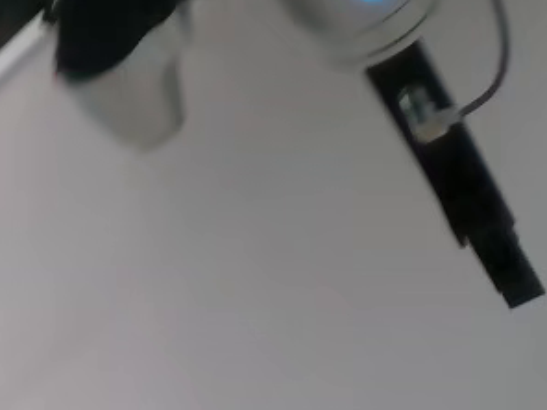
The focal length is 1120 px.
<question>Farther one, the spot at pixel [71, 383] or the spot at pixel [531, 401]?
A) the spot at pixel [531, 401]
B) the spot at pixel [71, 383]</question>
<answer>B)</answer>
<question>Please tell me the depth of the spot at pixel [276, 279] as seen from the camera.
A) 776 millimetres
B) 256 millimetres
C) 445 millimetres
D) 1354 millimetres</question>
<answer>A)</answer>
<question>Give me the depth of the spot at pixel [156, 394].
A) 802 millimetres
B) 514 millimetres</question>
<answer>A)</answer>
<question>Could you check if the spot at pixel [488, 290] is closer to the camera than 400 millimetres?
A) Yes
B) No</question>
<answer>B)</answer>
<question>I want to know how far the spot at pixel [113, 159] is from the spot at pixel [56, 207].
A) 114 millimetres
B) 65 millimetres</question>
<answer>B)</answer>
<question>Say the depth of the spot at pixel [113, 159].
A) 1559 millimetres
B) 911 millimetres</question>
<answer>B)</answer>
<question>Q: distance between the spot at pixel [71, 383] and the spot at pixel [156, 394]?
A) 542 millimetres
B) 83 millimetres
C) 155 millimetres
D) 290 millimetres</question>
<answer>B)</answer>
